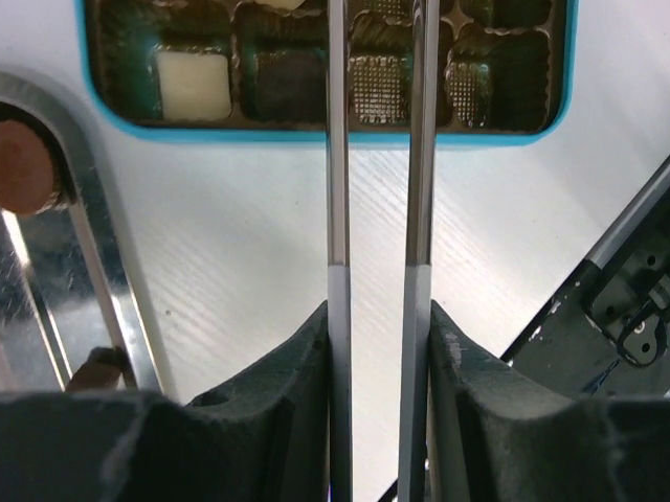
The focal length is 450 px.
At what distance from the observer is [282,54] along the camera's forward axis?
205 millimetres

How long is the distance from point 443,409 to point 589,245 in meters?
0.218

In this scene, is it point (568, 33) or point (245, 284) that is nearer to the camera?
point (568, 33)

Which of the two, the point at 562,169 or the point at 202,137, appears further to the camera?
the point at 562,169

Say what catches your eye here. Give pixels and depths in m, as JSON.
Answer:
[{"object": "round brown disc", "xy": [16, 168], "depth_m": 0.195}, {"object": "cream square", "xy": [194, 85], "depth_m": 0.193}]

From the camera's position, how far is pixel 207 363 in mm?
236

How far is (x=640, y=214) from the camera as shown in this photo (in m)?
0.258

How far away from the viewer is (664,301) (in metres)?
0.253

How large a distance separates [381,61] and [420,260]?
0.141 meters

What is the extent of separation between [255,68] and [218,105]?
2.5 cm

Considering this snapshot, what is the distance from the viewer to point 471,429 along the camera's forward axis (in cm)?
6.0

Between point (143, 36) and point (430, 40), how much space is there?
124 millimetres

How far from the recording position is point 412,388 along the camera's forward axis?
0.111 meters

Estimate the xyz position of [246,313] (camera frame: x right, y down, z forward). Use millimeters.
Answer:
(-44, 31, 234)

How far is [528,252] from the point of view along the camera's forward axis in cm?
25.2

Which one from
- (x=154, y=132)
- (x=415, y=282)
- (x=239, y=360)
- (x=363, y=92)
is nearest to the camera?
(x=415, y=282)

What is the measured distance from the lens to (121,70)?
6.77 inches

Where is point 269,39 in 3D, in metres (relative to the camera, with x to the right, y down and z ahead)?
(-0.028, -0.093, 0.202)
